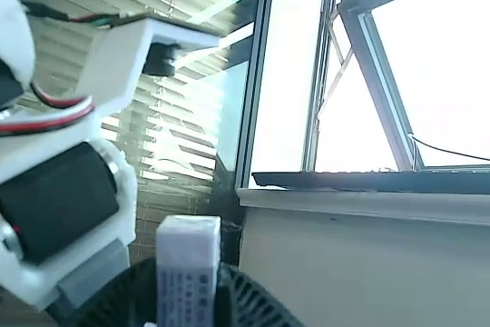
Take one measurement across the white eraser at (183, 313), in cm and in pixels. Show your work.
True span: about 1.6 cm
Endpoints: (157, 313), (214, 313)
Span in the image = 214 - 157 = 57 px
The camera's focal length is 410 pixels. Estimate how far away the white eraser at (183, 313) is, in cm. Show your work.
Distance = focal length * true span / span in the image = 410 * 1.6 / 57 = 11.5 cm
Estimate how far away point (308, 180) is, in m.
0.57
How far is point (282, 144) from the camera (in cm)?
78.6
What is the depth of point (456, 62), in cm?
78.0
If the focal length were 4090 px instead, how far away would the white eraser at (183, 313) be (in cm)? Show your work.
Distance = focal length * true span / span in the image = 4090 * 1.6 / 57 = 114.8 cm
